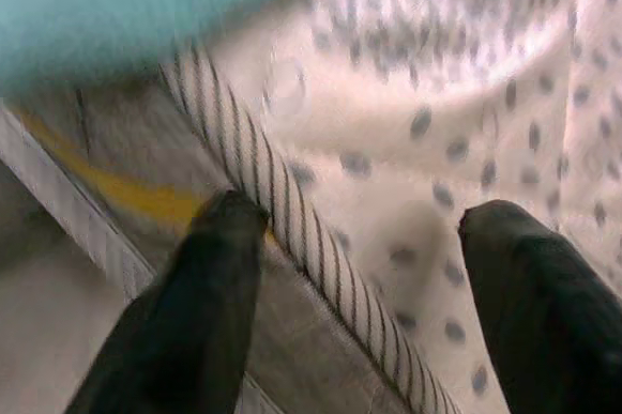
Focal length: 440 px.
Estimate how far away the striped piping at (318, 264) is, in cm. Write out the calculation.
Physical size: about 1.0 cm
Endpoints: (305, 275), (341, 249)
Size in pixels = sqrt((341 - 305)^2 + (275 - 249)^2) = 44 px
Depth = focal length * physical size / size in pixels = 440 * 1.0 / 44 = 10.0 cm
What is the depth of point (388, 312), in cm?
10.8
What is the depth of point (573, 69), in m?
0.138
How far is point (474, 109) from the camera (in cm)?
12.0
